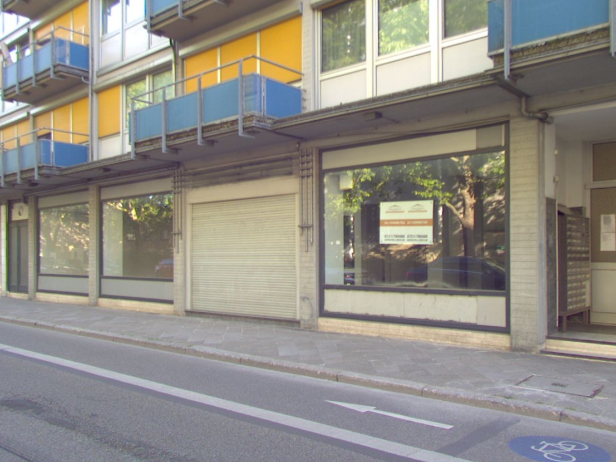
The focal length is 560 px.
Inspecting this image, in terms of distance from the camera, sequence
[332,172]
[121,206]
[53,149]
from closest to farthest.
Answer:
[332,172] < [53,149] < [121,206]

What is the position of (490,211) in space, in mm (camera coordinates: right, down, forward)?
(5437, -565, 16795)

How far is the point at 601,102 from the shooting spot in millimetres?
7654

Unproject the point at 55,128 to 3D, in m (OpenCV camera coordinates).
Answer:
(-7.89, -3.09, 17.20)

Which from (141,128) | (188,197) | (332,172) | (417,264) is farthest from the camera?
(417,264)

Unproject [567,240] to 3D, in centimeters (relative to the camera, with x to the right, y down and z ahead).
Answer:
(388, 15, 846)

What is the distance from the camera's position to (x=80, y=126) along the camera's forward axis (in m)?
16.3

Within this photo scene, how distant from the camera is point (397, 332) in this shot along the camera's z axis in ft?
30.6

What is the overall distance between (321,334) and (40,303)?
11.4 m

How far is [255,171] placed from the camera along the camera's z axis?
37.9 feet

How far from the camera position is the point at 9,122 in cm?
1939

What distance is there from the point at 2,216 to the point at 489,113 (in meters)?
19.4

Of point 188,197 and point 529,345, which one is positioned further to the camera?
point 188,197

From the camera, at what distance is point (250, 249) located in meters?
11.6

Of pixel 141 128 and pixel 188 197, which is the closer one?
pixel 141 128

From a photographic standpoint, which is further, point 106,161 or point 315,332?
point 106,161

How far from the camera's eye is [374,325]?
963cm

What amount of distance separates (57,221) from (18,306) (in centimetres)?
327

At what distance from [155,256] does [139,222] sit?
145 cm

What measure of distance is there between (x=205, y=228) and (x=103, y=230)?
468cm

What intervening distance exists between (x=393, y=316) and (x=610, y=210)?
4.03 m

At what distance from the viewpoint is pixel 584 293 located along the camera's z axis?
31.9 ft

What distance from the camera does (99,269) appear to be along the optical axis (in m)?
15.5
